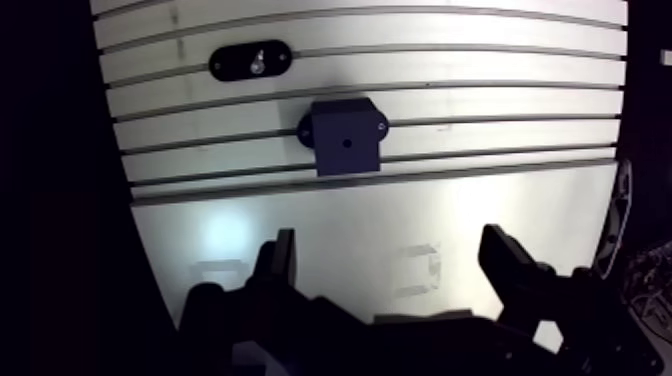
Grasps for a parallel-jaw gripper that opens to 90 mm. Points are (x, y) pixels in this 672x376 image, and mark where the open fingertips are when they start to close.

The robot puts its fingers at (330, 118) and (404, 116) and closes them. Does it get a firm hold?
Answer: No

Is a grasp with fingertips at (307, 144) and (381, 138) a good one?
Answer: Yes

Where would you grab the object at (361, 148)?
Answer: [[307, 138], [381, 132]]

